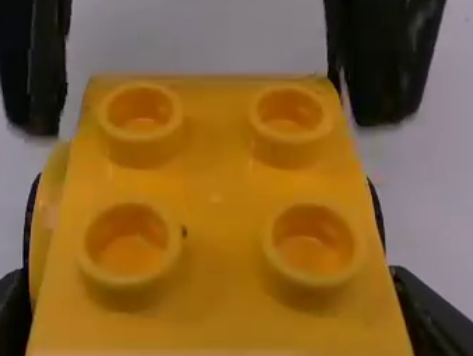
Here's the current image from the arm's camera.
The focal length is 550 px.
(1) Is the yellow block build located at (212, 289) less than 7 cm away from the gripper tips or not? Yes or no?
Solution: yes
